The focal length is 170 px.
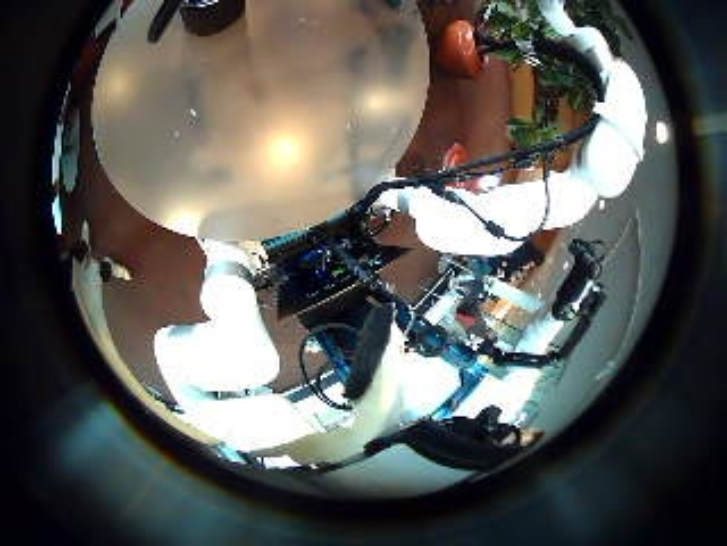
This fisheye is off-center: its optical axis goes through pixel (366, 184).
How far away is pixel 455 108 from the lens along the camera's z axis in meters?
2.01

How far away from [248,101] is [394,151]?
359 mm

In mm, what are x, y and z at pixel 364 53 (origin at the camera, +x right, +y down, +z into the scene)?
(-4, -310, 341)

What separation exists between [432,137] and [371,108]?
165.3cm

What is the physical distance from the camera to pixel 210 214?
0.23 metres

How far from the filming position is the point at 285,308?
30.9 cm

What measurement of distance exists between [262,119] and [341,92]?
0.17m

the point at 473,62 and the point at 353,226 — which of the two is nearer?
the point at 353,226

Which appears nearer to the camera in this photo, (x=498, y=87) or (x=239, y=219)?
(x=239, y=219)

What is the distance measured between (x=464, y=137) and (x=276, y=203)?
270.6 centimetres

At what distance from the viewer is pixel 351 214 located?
1.674 ft

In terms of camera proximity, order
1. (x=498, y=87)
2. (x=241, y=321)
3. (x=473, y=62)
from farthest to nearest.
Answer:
(x=498, y=87), (x=473, y=62), (x=241, y=321)

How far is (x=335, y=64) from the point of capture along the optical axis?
0.31 m

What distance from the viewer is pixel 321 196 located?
0.36 metres

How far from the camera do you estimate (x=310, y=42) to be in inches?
10.50

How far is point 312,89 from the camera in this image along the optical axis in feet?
0.98

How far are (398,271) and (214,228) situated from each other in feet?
7.24

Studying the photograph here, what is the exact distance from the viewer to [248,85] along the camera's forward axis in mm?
230

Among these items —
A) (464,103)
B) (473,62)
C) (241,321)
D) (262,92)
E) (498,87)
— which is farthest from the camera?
(498,87)

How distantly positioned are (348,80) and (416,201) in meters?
0.30

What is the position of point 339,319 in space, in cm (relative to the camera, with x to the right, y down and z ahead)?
(-11.6, 58.1, 61.9)

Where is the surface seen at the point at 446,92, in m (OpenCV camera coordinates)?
(0.977, -1.139, 1.821)

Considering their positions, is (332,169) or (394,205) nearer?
(332,169)
